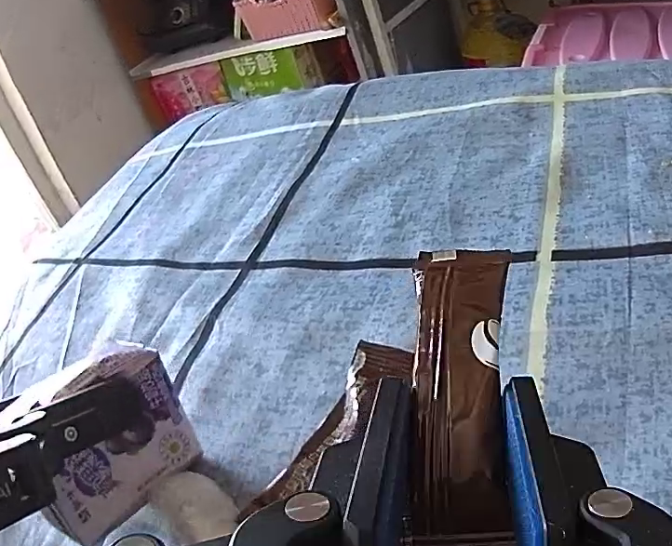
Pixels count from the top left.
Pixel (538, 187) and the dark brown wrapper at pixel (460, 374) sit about 8 inches from each other.
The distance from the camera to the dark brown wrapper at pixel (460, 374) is 5 inches.
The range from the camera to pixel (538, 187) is 11 inches.
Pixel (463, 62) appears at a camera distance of 50 inches.
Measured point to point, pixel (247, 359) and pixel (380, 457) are 7 inches apart.
